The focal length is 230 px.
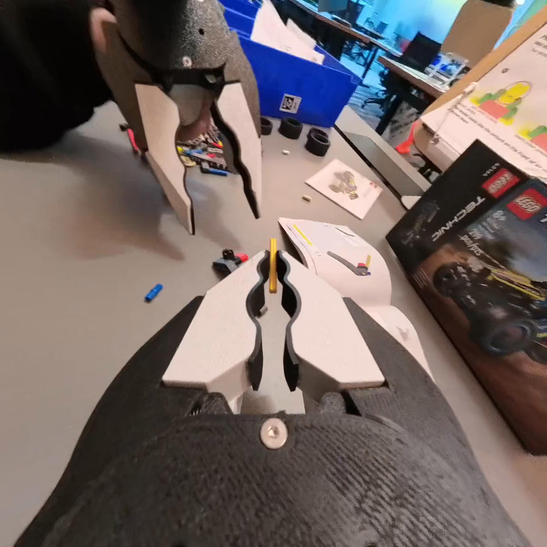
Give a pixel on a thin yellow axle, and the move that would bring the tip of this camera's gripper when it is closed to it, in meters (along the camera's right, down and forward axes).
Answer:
(272, 266), offset (0.000, 0.010, -0.020)

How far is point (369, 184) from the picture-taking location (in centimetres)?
41.3

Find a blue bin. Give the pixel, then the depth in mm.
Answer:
[296,74], 417 mm

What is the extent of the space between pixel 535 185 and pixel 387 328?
0.167 m

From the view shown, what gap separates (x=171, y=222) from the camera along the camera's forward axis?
0.228 metres

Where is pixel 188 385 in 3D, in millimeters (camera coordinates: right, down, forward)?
(-23, 31, 64)

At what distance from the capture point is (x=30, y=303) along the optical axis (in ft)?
0.493

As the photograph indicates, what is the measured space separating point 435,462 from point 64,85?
0.327 metres

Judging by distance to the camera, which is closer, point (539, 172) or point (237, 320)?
point (237, 320)

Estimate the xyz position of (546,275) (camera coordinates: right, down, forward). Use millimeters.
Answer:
(218, 1, 183)

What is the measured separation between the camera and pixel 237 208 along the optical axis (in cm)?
27.2

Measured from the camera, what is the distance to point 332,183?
381 millimetres

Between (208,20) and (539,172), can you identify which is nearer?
(208,20)

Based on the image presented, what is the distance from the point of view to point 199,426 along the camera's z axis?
0.166ft

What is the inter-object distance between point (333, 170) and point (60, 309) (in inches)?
16.16

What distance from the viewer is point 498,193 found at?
20.9 cm

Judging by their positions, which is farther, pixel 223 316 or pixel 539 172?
pixel 539 172

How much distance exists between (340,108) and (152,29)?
47.9 cm

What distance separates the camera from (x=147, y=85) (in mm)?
154
